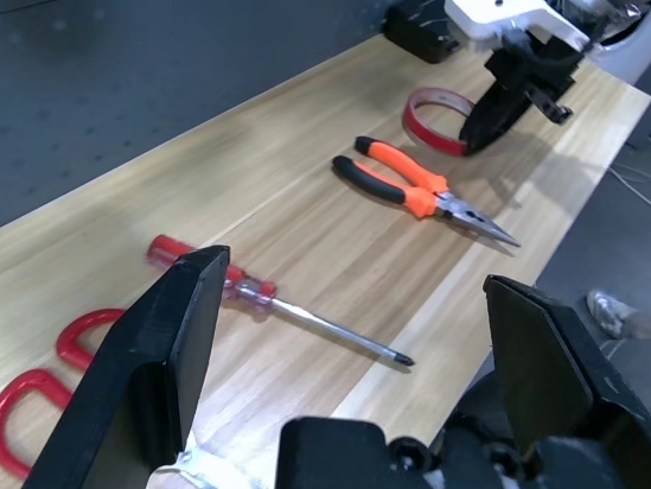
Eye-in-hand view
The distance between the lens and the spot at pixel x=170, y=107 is 35.2 centimetres.
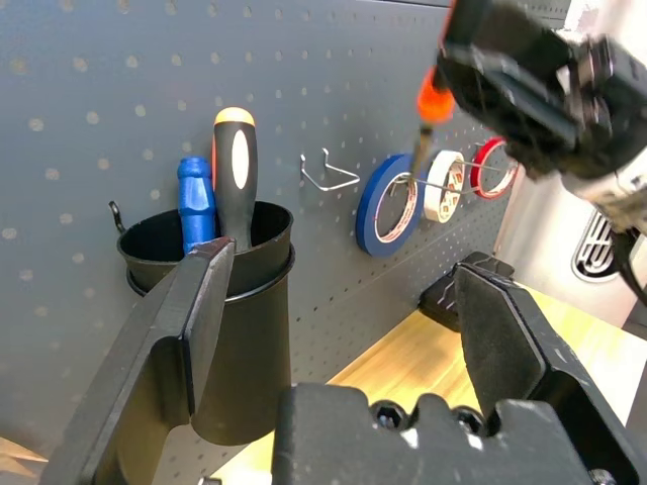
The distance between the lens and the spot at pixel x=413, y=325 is 57.7 centimetres.
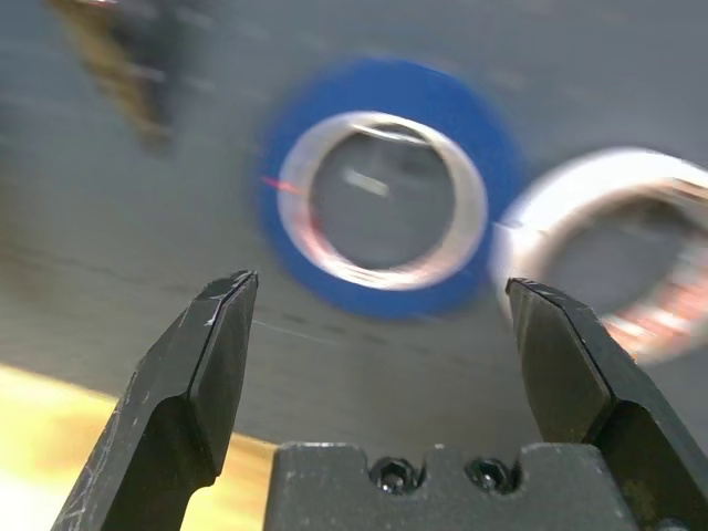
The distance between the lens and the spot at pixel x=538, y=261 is 19.0 centimetres.
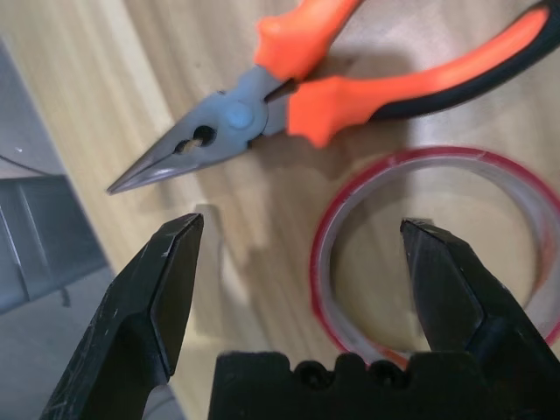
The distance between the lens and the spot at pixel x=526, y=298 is 12.3 centimetres.
